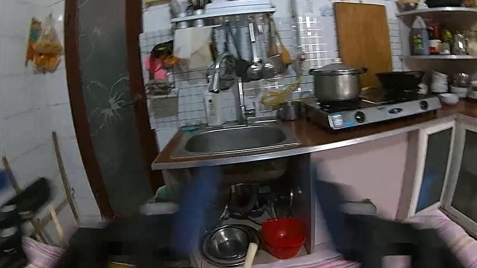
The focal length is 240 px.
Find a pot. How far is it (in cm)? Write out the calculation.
Location: (337, 81)
Opposite edges: (337, 62), (341, 102)
Size in the image = √((341 − 337)² + (102 − 62)²) = 40 px
True size ≈ 18.8 cm
Depth = focal length × true size / size in the image = 240 × 18.8 / 40 = 112.8 cm
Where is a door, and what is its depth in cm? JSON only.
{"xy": [110, 86], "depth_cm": 134.0}
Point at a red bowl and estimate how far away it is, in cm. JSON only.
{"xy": [282, 236], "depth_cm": 104.1}
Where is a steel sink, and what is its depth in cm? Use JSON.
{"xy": [234, 141], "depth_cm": 105.3}
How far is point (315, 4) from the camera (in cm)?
140.7
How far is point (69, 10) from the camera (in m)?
1.210
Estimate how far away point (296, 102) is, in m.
1.394
